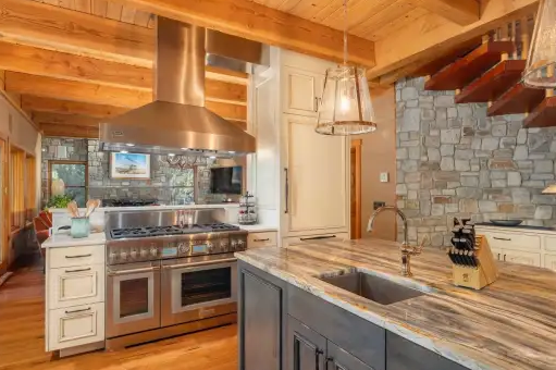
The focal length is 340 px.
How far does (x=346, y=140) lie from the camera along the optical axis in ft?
12.0

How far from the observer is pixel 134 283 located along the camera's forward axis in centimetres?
278

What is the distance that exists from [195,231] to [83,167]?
6.85 metres

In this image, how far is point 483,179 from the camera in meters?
3.96

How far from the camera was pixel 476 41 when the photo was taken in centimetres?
323

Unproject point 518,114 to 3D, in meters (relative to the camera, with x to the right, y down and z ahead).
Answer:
(2.70, -0.78, 3.72)

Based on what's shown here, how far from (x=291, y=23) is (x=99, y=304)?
2878 millimetres

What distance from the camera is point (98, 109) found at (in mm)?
6258

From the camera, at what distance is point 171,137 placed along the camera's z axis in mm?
2826

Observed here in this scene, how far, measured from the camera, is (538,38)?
3.80 ft

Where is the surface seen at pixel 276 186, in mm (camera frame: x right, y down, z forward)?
(-8, 20, 3324)

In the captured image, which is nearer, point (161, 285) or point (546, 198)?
point (161, 285)

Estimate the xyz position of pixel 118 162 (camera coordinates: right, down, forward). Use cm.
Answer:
(-400, -55, 862)

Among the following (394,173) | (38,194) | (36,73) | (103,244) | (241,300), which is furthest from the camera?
(38,194)

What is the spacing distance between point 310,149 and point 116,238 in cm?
196

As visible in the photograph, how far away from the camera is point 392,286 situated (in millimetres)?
1490

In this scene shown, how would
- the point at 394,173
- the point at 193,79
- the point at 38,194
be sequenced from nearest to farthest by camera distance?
the point at 193,79 < the point at 394,173 < the point at 38,194

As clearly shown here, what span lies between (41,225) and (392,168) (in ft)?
18.0

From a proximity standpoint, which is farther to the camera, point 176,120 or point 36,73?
point 36,73

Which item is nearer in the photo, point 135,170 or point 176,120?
point 176,120

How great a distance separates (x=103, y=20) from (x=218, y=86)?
2.09m

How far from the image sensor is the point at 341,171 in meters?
3.63

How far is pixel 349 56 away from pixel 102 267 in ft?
9.85
